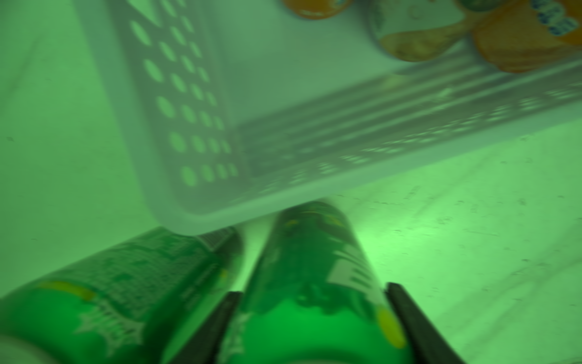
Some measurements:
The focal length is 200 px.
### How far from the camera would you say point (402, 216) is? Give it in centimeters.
Roughly 16 cm from the viewpoint.

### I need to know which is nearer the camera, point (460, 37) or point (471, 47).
point (460, 37)

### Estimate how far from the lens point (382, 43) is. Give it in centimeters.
Roughly 14 cm from the viewpoint.

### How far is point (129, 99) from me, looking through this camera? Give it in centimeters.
It's roughly 7 cm from the lens.

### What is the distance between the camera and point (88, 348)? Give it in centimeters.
Around 6 cm.

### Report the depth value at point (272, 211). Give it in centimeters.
It's about 8 cm away.

